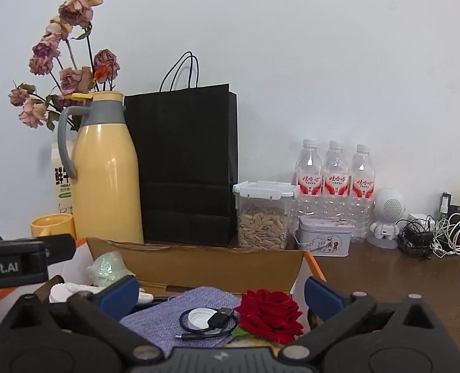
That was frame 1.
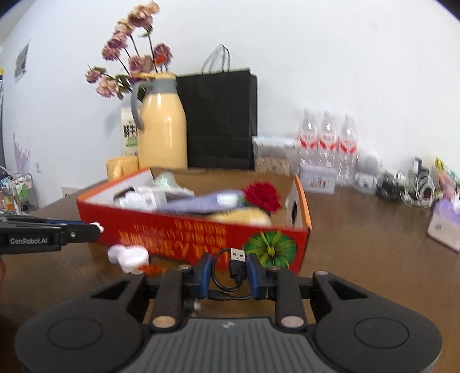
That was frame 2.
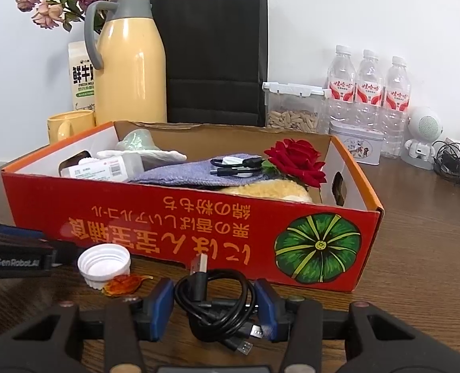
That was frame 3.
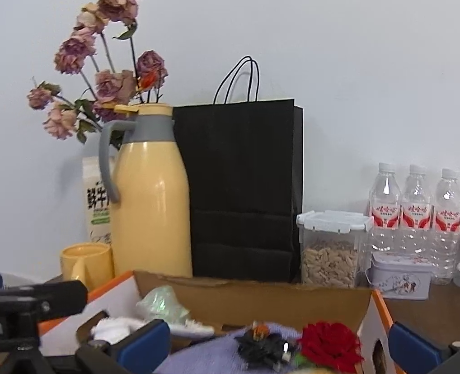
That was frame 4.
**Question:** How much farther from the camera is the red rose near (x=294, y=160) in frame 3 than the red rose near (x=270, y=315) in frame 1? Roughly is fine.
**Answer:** 8 centimetres

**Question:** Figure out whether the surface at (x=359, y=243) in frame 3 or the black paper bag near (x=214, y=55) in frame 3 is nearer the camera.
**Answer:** the surface at (x=359, y=243) in frame 3

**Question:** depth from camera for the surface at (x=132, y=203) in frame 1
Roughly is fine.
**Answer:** 45 centimetres

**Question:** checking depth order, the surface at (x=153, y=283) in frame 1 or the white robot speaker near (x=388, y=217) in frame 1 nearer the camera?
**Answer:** the surface at (x=153, y=283) in frame 1

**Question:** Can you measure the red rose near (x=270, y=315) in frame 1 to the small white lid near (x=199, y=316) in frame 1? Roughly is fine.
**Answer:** 6 centimetres

